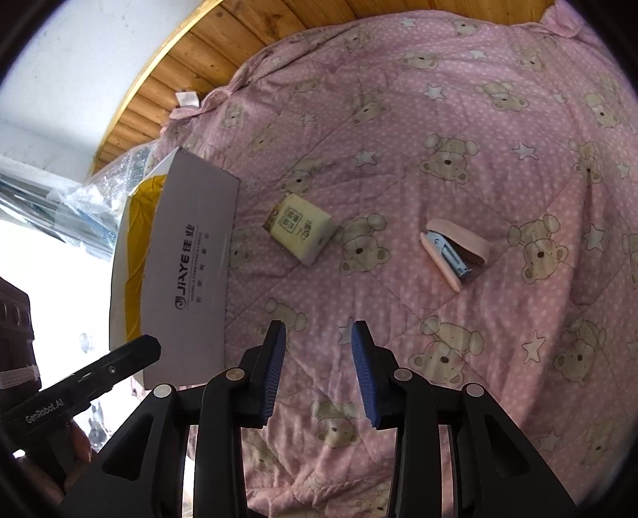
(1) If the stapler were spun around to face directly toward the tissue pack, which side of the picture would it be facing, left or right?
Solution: left
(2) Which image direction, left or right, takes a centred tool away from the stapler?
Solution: left
